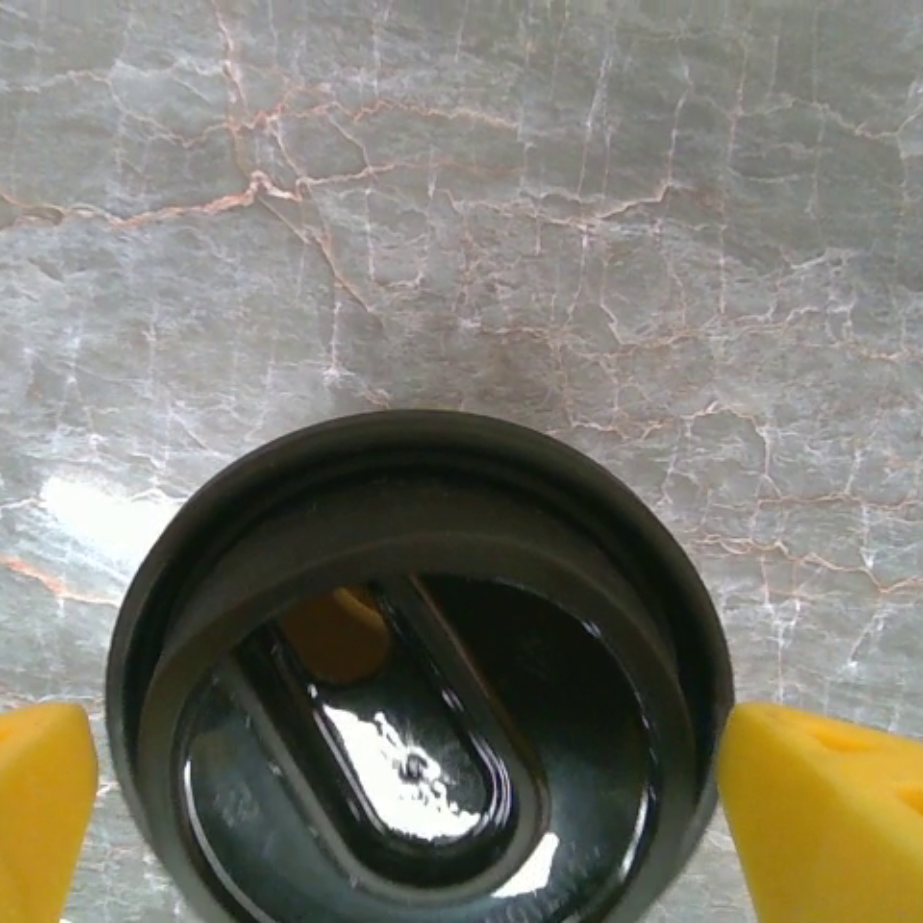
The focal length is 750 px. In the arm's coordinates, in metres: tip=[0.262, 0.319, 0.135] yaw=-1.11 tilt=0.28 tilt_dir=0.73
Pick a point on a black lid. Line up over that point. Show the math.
Black lid: at (420, 683)
Where the gripper would land: (412, 698)
Offset right in the image ≈ 0.001 m
Offset up in the image ≈ 0.002 m
Image right, in the arm's axes = (cos(yaw), sin(yaw)) = (cos(-1.11), sin(-1.11)) = (0.445, -0.896)
Image up, in the arm's axes = (-sin(yaw), cos(yaw)) = (0.896, 0.445)
Move = offset right · image right + offset up · image up = 0.001 · (0.445, -0.896) + 0.002 · (0.896, 0.445) = (0.002, 0.000) m
Goal = tip + move = (0.262, 0.319) + (0.002, 0.000) = (0.264, 0.319) m
Length of the move = √(0.002² + 0.000²) = 0.002 m
Lined up before the move (within 0.02 m)? 0.002 < 0.02, so yes
